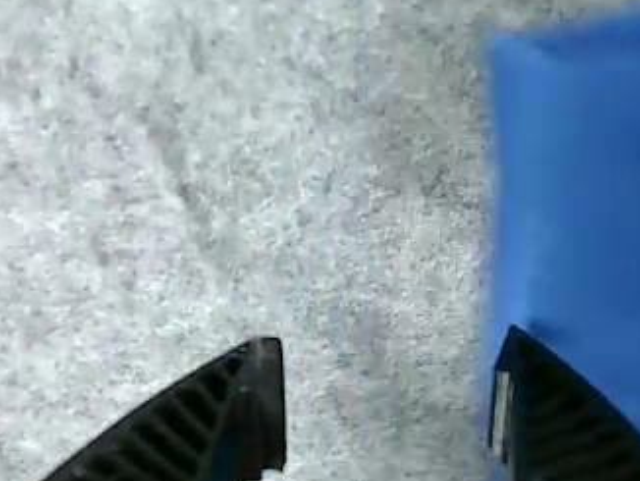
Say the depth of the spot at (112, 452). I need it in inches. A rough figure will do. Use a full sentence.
The spot at (112, 452) lies at roughly 4 inches from the camera.
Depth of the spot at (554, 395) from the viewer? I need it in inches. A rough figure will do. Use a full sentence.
From where the picture was taken, the spot at (554, 395) is about 4 inches away.
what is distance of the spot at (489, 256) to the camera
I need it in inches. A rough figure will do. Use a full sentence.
The distance from the camera to the spot at (489, 256) is 6 inches.
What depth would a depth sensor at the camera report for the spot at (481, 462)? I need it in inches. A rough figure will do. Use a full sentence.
In this image, the depth of the spot at (481, 462) is roughly 7 inches.
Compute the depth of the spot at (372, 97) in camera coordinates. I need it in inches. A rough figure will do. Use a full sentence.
The camera sees the spot at (372, 97) at a depth of 5 inches.
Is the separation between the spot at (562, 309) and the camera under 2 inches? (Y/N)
N
